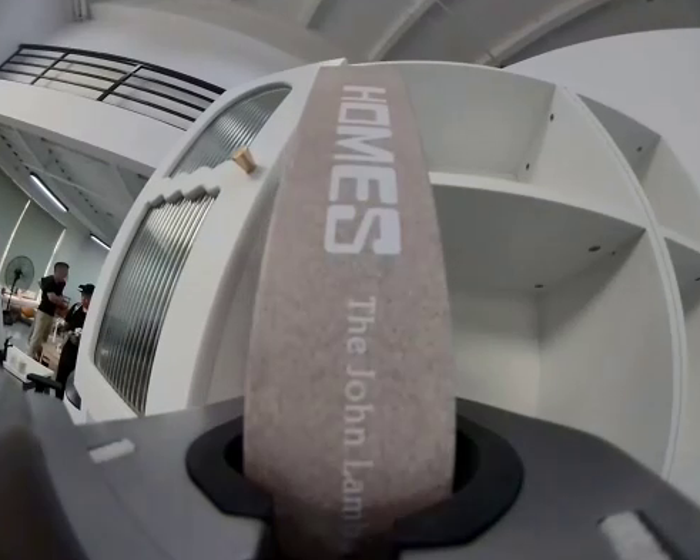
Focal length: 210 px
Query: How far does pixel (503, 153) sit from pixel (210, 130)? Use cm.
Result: 59.0 centimetres.
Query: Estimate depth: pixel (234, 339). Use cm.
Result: 16.6 centimetres.
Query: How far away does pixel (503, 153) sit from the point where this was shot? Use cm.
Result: 37.1 centimetres.
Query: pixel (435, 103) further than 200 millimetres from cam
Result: Yes.
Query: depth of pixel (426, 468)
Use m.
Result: 0.045 metres.
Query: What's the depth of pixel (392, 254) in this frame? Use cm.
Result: 6.8 centimetres.
